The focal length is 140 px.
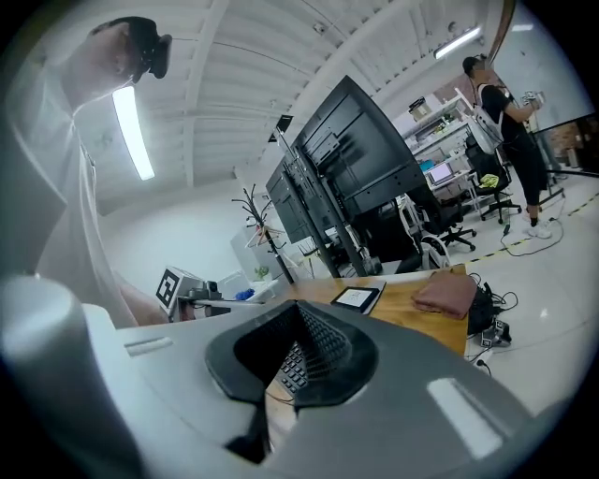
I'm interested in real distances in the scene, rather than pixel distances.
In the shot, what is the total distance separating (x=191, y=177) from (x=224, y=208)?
760 millimetres

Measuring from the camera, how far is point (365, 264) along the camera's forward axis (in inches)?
31.86

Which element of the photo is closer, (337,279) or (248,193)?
(337,279)

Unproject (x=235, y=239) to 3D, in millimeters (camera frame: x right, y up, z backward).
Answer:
(-938, -49, -1925)

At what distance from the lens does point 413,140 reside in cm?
217.3

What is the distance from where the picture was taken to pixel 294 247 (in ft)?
7.810

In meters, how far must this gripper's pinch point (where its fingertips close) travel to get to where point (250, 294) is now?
1.215

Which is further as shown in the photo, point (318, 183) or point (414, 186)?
point (318, 183)

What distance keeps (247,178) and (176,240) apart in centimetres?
169.8

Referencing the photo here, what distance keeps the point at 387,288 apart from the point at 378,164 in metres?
0.537

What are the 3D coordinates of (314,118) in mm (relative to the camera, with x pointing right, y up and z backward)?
(89, 717, -711)

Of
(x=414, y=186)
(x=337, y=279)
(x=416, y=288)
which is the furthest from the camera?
(x=337, y=279)

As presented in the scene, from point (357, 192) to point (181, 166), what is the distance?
2.480 m

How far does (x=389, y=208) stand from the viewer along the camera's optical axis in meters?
1.399

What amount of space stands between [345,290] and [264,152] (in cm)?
298.8

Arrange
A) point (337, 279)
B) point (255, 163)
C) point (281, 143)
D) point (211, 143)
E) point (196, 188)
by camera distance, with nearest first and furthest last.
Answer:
point (337, 279)
point (281, 143)
point (211, 143)
point (196, 188)
point (255, 163)

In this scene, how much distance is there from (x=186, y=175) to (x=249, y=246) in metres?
1.793

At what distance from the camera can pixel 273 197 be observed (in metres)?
1.344

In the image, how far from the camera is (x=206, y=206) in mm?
2120

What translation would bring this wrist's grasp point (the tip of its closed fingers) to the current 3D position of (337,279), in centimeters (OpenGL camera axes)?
(20.6, -18.2, -61.9)

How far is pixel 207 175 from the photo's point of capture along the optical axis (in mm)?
2258

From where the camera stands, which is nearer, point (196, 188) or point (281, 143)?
point (281, 143)

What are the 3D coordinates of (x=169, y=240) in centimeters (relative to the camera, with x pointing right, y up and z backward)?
(-193.3, -7.8, -164.5)

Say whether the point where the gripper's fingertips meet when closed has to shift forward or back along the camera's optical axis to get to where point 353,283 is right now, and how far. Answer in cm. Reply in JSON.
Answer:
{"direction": "forward", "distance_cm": 47.5}

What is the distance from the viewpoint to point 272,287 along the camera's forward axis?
124.6 centimetres

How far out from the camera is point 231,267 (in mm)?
2025

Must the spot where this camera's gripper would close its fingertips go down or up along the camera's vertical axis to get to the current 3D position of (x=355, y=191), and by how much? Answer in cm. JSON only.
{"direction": "up", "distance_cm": 28.9}
